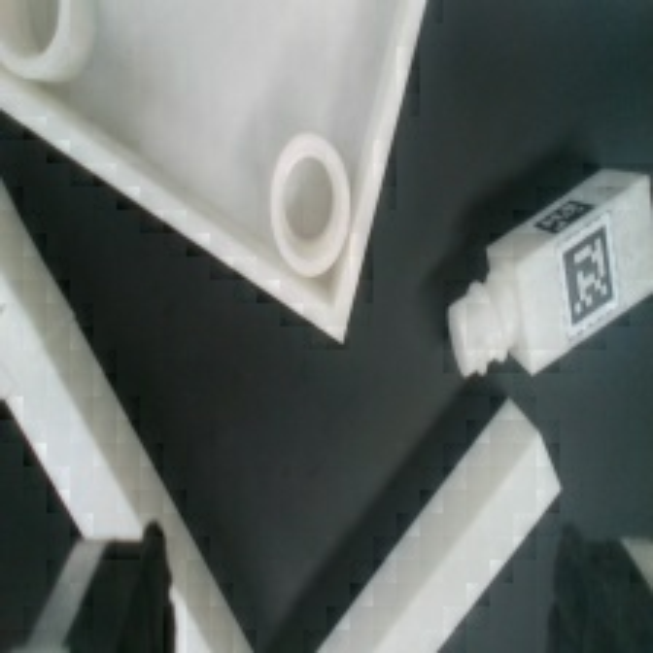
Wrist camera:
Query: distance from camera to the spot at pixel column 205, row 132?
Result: 206 mm.
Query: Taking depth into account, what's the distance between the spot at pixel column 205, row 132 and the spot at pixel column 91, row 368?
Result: 77 mm.
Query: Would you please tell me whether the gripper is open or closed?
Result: It's open.
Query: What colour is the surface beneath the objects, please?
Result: Dark grey, nearly black.
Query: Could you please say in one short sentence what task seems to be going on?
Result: The robot seems to be handling or assembling white parts on a dark surface.
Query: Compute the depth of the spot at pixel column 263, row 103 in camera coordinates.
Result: 207 mm.
